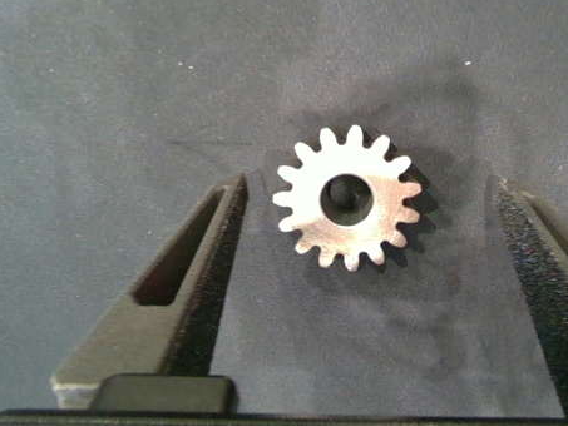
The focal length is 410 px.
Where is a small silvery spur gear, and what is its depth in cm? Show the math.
Location: (344, 224)
Opposite edges: (302, 232), (400, 156)
Span in pixels = √((400 − 302)² + (232 − 156)²) = 124 px
Real span ≈ 3.4 cm
Distance = focal length × real span / span in pixels = 410 × 3.4 / 124 = 11.2 cm
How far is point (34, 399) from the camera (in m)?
0.16
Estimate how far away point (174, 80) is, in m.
0.13
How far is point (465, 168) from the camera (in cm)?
13.6
